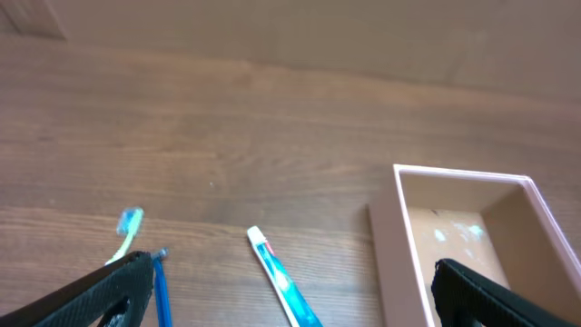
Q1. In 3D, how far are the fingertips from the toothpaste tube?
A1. Right now, the toothpaste tube is 27.5 cm from the gripper tips.

